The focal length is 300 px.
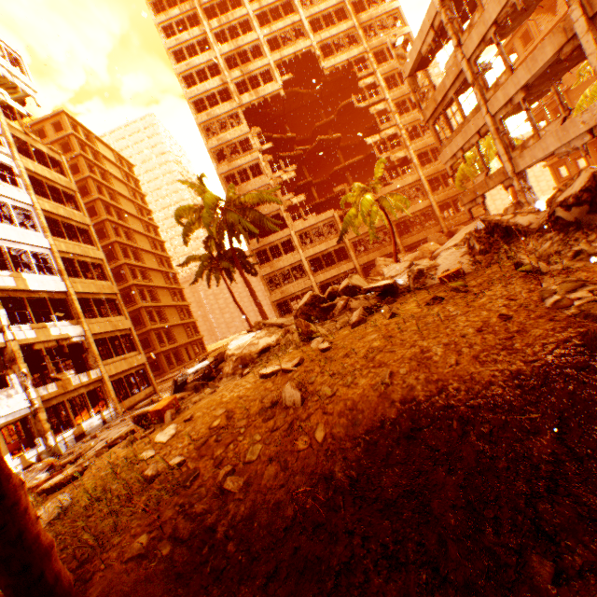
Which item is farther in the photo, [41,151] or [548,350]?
[41,151]

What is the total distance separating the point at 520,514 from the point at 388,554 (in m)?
1.29

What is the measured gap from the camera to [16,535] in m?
2.95

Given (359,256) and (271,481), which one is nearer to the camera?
(271,481)

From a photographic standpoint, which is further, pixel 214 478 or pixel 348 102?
pixel 348 102

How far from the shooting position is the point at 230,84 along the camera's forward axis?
3247 centimetres

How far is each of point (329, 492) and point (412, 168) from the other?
34938 millimetres

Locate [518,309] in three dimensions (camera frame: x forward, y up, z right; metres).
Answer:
(4.54, -0.16, 3.34)

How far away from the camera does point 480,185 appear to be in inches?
671

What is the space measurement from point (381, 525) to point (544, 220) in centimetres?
589

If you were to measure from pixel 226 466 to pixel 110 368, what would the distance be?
19372mm

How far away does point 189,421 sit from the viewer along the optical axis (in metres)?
6.13

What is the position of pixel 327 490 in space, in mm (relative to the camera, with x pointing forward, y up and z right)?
(3611, -2319, 355)

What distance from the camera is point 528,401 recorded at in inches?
132

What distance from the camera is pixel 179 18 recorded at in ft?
108

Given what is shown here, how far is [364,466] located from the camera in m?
3.62

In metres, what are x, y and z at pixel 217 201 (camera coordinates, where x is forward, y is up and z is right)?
(20.05, 6.48, -5.42)

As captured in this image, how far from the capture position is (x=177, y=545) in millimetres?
3686

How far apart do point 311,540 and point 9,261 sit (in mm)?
20915

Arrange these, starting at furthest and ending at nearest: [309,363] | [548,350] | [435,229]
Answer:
[435,229] → [309,363] → [548,350]

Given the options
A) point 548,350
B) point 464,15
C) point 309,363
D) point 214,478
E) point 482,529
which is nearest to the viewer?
point 482,529

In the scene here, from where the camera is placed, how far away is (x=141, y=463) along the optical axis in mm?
5348

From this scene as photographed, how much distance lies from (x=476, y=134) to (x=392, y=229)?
22.8 feet
